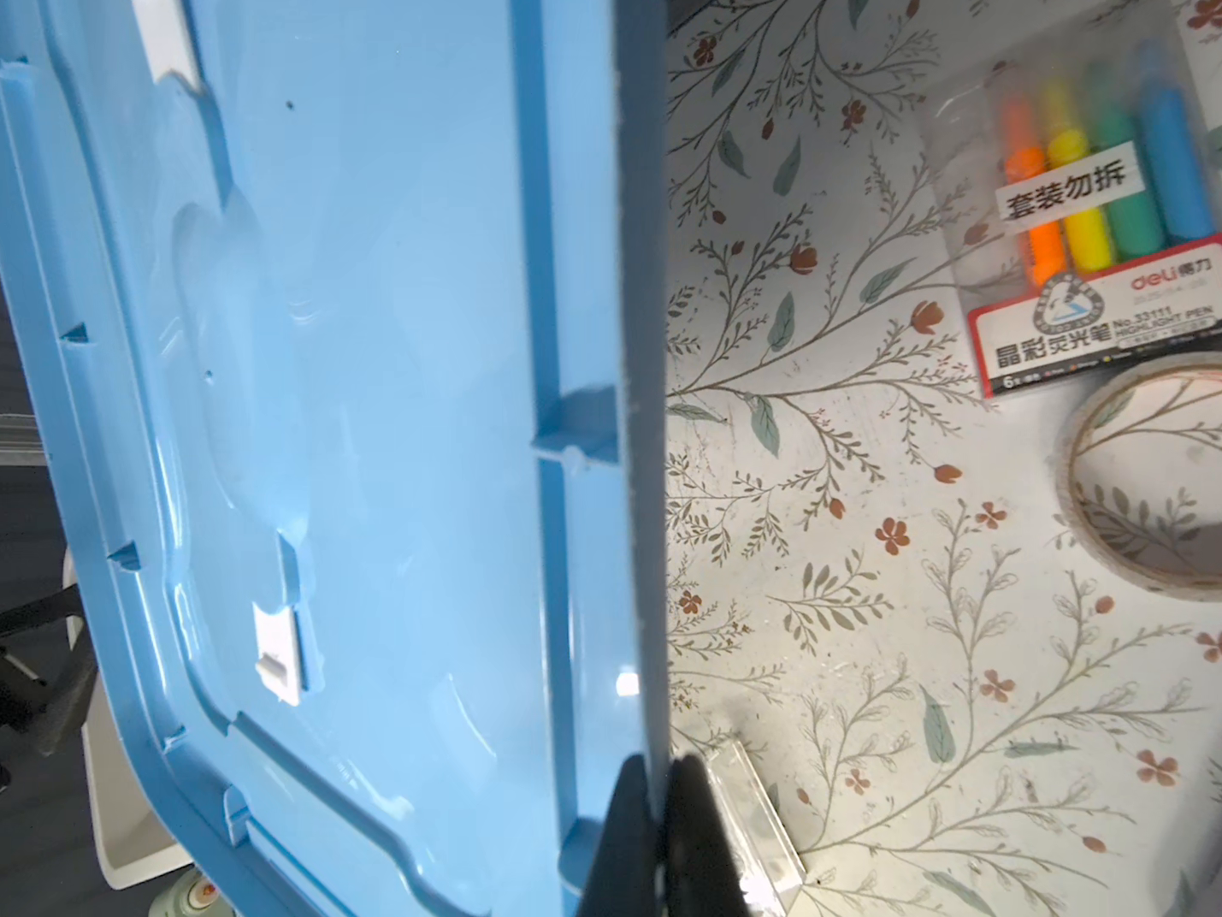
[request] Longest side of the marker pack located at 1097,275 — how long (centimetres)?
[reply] 15.0
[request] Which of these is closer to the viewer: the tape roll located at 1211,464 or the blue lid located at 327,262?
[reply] blue lid
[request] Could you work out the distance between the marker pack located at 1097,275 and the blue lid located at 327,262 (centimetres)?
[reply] 28.1
